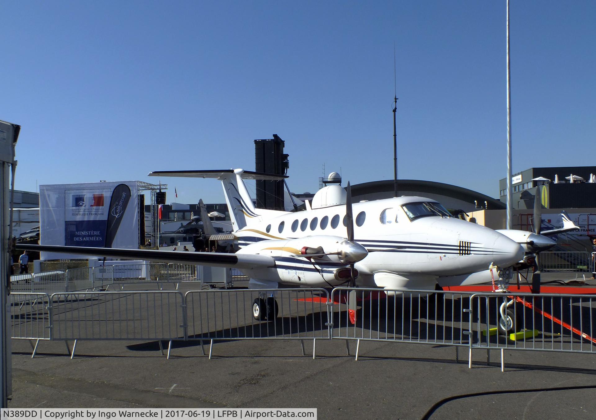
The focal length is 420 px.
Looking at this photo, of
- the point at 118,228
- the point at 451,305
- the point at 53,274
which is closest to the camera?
the point at 451,305

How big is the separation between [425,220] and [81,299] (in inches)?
462

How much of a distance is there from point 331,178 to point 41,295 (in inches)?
561

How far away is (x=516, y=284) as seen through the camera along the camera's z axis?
1539 cm

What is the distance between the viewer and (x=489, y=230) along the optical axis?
8.37m

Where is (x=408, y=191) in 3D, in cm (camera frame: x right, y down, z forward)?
(1087, -186, 4169)

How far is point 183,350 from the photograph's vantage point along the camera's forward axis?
762cm

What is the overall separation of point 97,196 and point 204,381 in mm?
21382

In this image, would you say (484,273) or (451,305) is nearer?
(484,273)

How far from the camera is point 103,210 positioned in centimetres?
2428

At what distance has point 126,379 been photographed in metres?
6.03

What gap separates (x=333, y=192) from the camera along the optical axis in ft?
44.5

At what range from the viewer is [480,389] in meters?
5.28

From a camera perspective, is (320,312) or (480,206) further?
(480,206)

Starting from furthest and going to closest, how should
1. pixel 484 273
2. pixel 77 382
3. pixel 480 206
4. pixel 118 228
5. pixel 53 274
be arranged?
pixel 480 206, pixel 118 228, pixel 53 274, pixel 484 273, pixel 77 382

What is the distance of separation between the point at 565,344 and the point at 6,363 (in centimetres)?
761

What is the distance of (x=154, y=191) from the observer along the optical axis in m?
25.8

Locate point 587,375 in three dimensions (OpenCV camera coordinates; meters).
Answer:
(3.93, 2.24, 5.77)

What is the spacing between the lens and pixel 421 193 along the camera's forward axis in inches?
1625

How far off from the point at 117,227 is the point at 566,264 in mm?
24465

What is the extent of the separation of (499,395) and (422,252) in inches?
153

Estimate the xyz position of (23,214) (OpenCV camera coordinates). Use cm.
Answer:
(-2649, 42, 4100)

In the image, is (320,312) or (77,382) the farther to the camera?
(320,312)
